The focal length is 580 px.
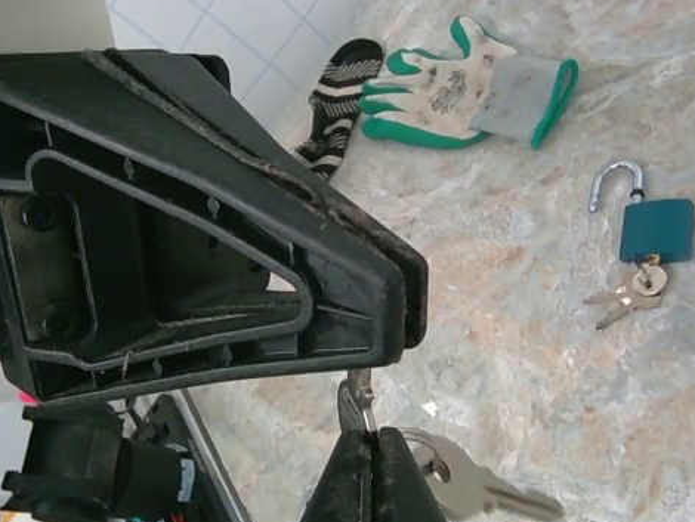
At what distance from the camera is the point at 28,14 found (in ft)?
0.359

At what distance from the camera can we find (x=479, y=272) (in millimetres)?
408

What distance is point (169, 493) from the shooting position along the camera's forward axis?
47.8 cm

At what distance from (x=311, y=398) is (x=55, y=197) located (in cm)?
38.3

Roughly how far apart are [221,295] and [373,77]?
503mm

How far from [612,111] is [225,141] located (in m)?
0.367

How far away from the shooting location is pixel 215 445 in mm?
516

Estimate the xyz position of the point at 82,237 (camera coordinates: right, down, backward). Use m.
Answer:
(-0.048, -0.004, -0.105)

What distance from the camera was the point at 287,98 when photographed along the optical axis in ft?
2.491

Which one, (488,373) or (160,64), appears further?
(488,373)

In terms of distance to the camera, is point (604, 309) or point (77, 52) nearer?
point (77, 52)

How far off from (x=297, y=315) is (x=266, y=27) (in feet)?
2.270

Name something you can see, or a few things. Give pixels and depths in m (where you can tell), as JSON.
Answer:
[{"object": "teal padlock", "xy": [657, 231], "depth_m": 0.322}, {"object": "green-edged work glove", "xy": [466, 87], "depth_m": 0.477}, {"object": "key", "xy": [357, 402]}]

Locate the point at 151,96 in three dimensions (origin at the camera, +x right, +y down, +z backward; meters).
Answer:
(-0.035, -0.030, -0.104)

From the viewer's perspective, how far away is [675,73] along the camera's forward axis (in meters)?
0.371

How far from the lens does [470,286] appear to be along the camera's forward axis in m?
0.408

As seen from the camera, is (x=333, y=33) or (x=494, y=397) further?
(x=333, y=33)

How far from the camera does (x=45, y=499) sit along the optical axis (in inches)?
15.58
